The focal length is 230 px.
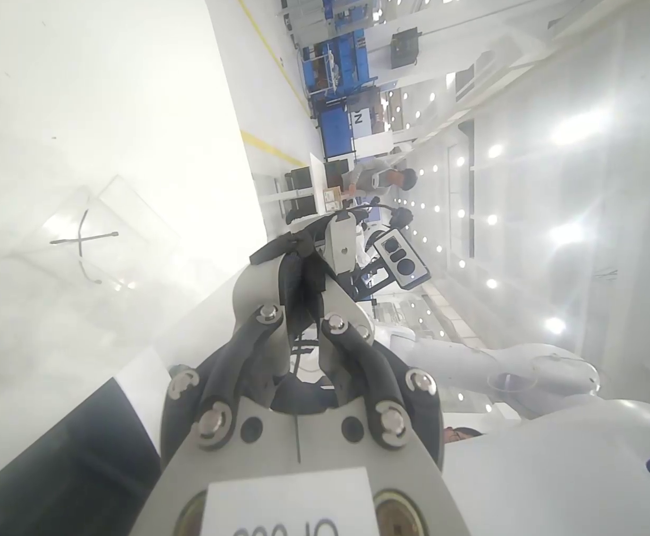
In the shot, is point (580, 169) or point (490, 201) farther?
point (490, 201)

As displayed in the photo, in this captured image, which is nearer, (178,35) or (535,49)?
(178,35)

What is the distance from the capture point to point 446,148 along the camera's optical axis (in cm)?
613.8

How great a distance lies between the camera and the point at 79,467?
452mm

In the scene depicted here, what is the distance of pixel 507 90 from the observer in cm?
462.6

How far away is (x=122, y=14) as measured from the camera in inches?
10.89

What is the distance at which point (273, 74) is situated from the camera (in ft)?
9.80

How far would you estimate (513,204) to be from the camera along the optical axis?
4719 millimetres

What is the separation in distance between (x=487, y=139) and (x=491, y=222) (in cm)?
171.5

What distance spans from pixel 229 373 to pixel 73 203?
0.27 meters

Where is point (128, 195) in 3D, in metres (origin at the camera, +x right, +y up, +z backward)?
(-0.241, 0.089, -0.267)

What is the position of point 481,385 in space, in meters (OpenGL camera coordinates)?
(0.285, -0.215, -0.462)

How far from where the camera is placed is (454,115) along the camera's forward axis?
538.1 cm

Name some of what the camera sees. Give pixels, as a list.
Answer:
- clear flat tray (106, 196)
- tie (276, 249)

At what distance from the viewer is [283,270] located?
11.8 cm

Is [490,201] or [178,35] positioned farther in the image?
[490,201]

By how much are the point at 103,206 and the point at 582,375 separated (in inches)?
28.74

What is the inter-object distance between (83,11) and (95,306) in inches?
12.76
